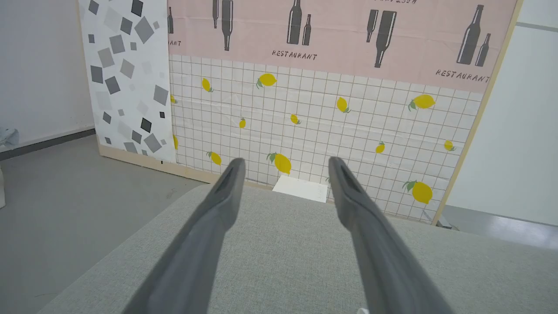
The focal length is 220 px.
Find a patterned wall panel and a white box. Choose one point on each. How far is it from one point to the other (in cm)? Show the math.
Patterned wall panel: at (327, 100), depth ≈ 85.9 cm
White box: at (301, 188), depth ≈ 92.7 cm
Gap in the image plane ≈ 37.7 cm
Depth gap = 92.7 - 85.9 = 6.8 cm
Total distance = √(gap in the image plane² + depth gap²) = √(37.7² + 6.8²) = 38.3 cm
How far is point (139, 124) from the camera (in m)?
1.160
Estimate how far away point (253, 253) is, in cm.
31.6
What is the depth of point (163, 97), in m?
1.051
